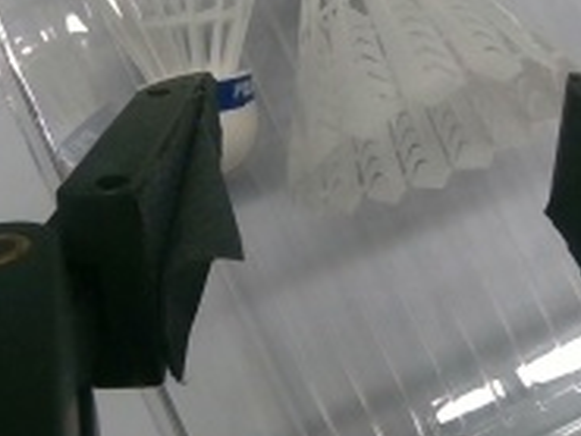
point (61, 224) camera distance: 80 mm
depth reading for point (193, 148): 101 mm
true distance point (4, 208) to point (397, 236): 100 mm
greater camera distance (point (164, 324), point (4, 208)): point (4, 208)
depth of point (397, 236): 176 mm
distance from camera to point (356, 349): 178 mm
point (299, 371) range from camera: 179 mm
